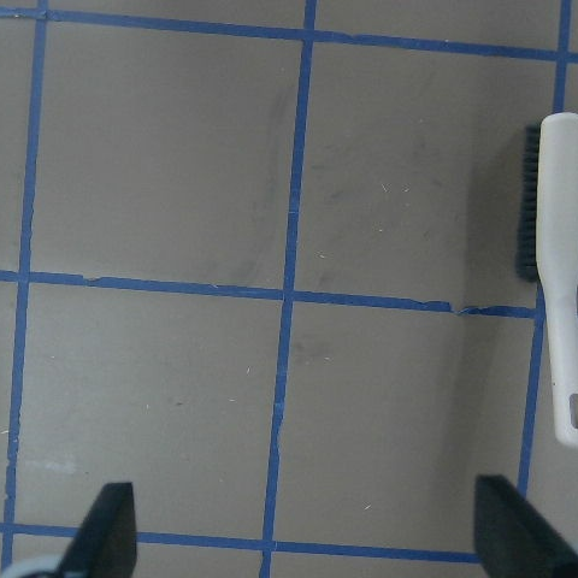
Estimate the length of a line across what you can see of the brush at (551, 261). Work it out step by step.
True size ≈ 28.6 cm
Edges: (551, 115), (553, 428)
Size in the image = √((553 - 551)² + (428 - 115)²) = 313 px
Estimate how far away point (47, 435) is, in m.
0.520
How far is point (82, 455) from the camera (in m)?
0.522
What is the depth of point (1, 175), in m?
0.507
